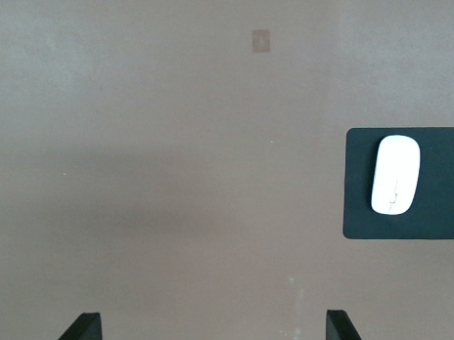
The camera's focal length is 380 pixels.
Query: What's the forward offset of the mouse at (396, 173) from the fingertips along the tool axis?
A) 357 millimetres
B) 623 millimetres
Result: A
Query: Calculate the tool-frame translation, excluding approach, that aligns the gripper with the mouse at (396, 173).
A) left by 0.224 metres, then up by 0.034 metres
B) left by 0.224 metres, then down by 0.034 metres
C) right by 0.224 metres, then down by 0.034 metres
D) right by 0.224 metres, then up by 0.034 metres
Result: D
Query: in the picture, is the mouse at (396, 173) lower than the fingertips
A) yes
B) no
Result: B
